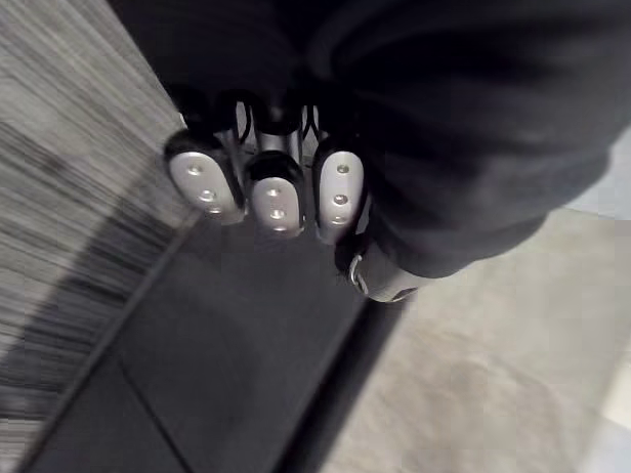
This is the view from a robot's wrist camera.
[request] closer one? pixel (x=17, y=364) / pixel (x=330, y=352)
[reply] pixel (x=330, y=352)
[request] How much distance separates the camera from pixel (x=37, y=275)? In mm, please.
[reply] 573 mm
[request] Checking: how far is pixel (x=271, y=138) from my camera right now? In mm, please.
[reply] 103 mm
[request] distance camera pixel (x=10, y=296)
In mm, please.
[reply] 552 mm
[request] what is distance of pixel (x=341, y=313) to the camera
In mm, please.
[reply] 291 mm
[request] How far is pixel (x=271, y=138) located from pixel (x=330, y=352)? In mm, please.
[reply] 225 mm
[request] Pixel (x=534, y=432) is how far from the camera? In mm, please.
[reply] 197 mm
